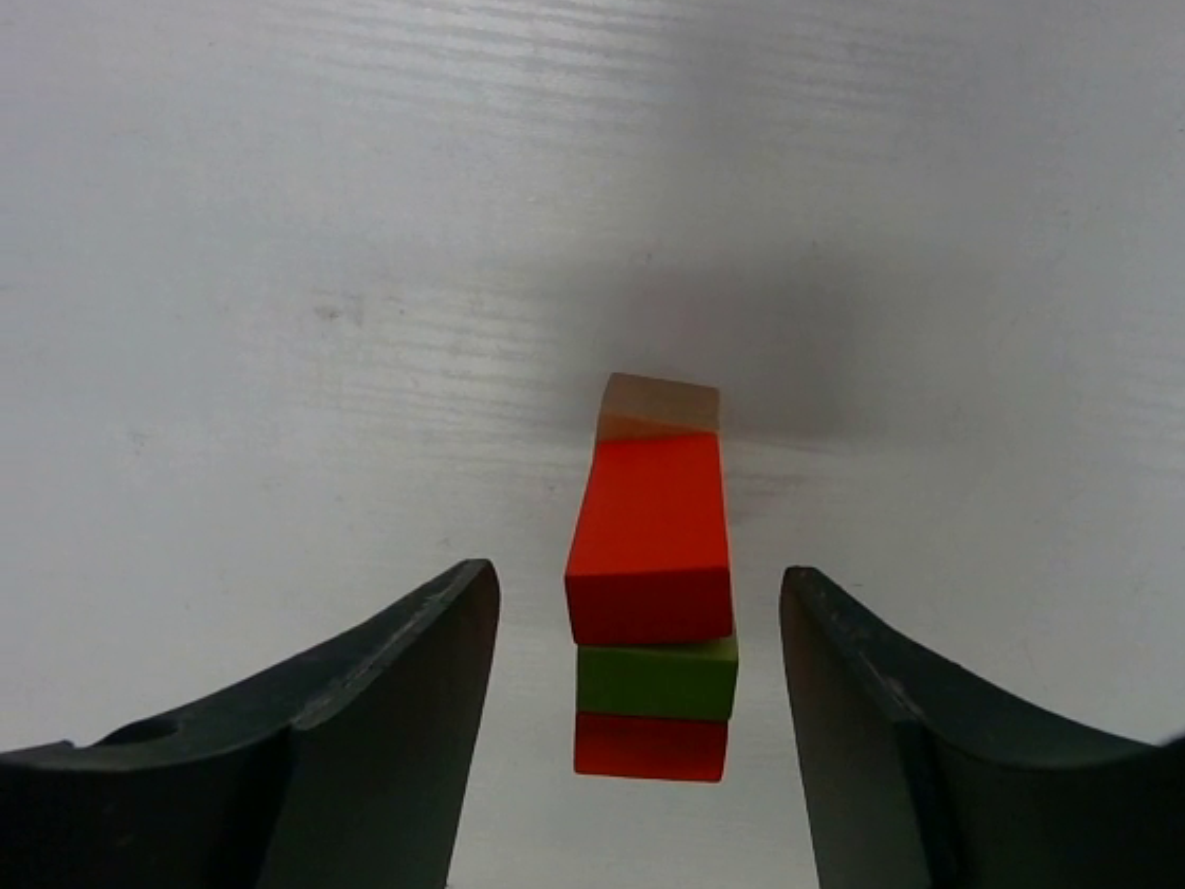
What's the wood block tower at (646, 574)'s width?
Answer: 2.4 centimeters
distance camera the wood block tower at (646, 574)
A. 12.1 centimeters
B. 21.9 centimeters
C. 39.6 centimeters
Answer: A. 12.1 centimeters
